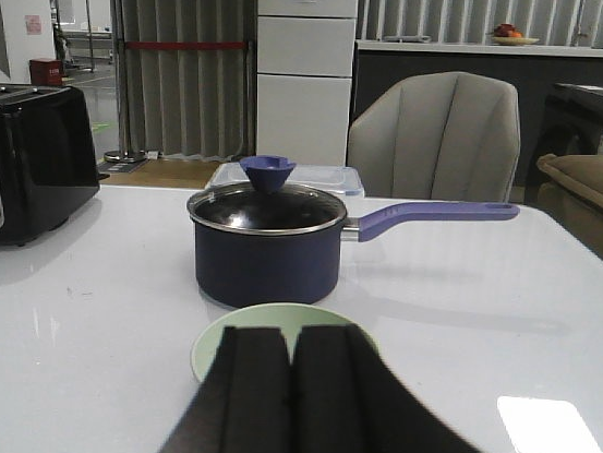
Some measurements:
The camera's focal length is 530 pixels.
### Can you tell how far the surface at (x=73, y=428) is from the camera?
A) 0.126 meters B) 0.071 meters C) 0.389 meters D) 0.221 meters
C) 0.389 meters

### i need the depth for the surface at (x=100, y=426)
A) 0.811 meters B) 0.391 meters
B) 0.391 meters

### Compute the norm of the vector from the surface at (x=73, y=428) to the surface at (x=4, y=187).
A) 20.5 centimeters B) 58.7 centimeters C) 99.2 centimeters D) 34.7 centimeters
D) 34.7 centimeters

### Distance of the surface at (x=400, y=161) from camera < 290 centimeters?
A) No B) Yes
B) Yes

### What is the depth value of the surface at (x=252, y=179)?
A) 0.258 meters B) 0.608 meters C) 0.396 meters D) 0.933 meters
B) 0.608 meters

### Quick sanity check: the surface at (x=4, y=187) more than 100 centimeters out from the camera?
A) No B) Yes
A) No

